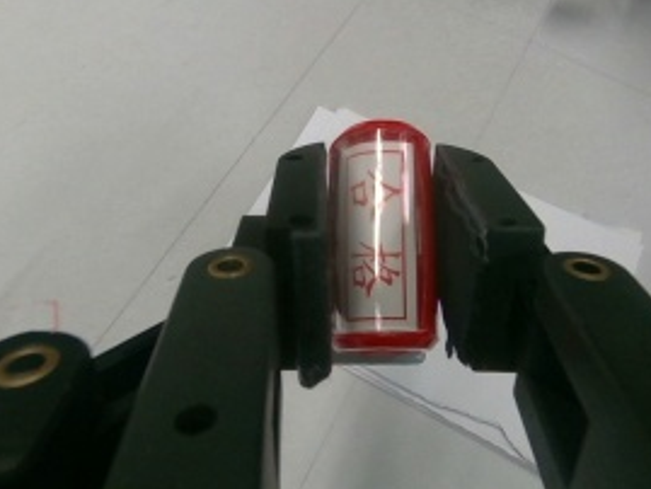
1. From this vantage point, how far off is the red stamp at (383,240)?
10cm
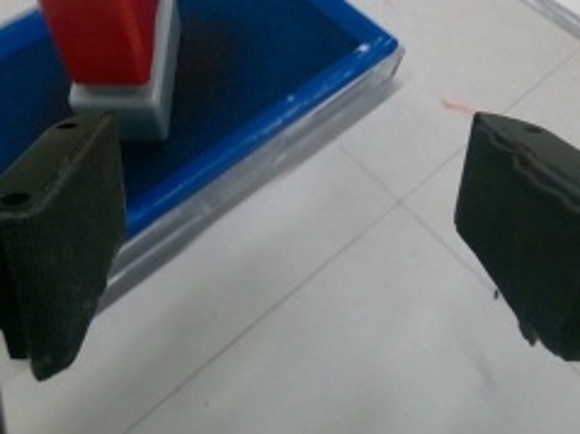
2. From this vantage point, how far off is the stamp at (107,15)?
11cm
